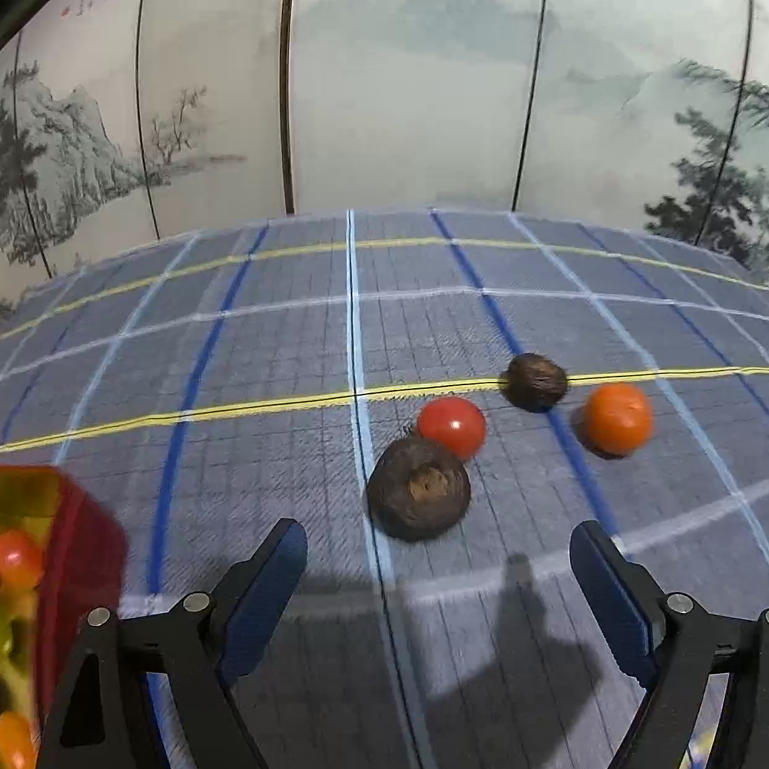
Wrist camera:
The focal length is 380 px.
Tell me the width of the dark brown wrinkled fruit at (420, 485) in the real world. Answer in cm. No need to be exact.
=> About 4 cm.
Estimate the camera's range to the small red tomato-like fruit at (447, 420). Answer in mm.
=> About 168 mm.
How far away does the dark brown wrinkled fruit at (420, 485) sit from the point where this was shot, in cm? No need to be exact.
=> About 14 cm.
